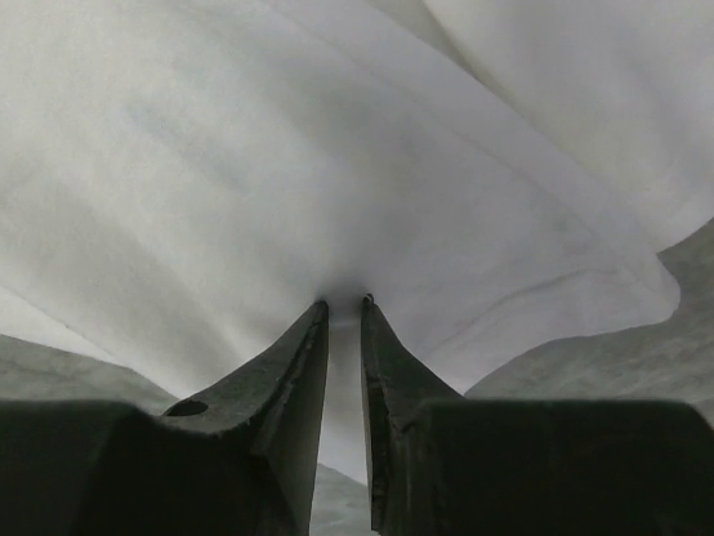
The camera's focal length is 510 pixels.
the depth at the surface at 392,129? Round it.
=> 0.12 meters
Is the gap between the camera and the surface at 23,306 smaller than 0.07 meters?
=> no
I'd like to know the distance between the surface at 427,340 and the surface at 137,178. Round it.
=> 0.10 meters
